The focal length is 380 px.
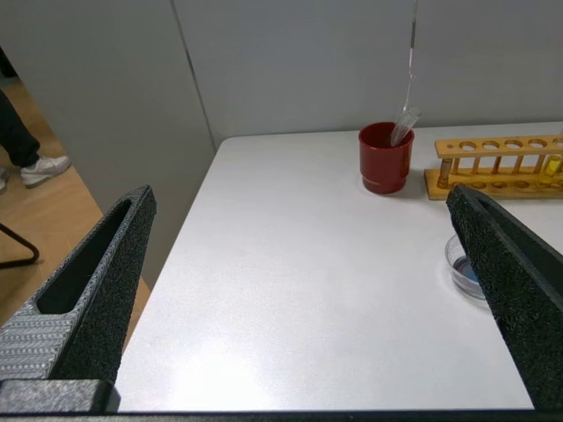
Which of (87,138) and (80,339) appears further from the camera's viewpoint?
(87,138)

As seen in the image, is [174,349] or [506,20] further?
[506,20]

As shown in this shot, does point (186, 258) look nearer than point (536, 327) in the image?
No

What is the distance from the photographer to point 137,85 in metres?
0.775

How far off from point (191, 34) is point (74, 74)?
28.6 cm

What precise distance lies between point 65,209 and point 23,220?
236 mm

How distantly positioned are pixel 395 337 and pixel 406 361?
0.096ft

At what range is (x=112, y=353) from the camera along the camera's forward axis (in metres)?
0.087

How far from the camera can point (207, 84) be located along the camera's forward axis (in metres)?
0.752

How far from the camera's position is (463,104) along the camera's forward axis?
70.2cm

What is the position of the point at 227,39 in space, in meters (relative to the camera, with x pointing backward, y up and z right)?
(-0.684, 0.313, -0.099)

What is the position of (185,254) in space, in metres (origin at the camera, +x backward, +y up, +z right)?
(-0.566, -0.065, -0.144)

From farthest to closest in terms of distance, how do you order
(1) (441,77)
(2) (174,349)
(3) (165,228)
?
(3) (165,228) → (1) (441,77) → (2) (174,349)

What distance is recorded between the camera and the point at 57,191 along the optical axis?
2.199 m

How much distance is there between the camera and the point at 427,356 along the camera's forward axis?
0.403 m

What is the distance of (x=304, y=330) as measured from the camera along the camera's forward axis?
1.463ft

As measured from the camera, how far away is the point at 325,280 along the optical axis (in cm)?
49.5

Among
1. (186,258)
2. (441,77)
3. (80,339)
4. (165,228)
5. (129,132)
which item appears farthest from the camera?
(165,228)

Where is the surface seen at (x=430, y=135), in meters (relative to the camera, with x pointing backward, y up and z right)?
(-0.695, 0.138, 0.273)

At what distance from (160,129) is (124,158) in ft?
0.479

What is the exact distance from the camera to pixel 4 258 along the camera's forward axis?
1825mm

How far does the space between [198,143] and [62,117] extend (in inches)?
12.80

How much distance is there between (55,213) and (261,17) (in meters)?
1.877
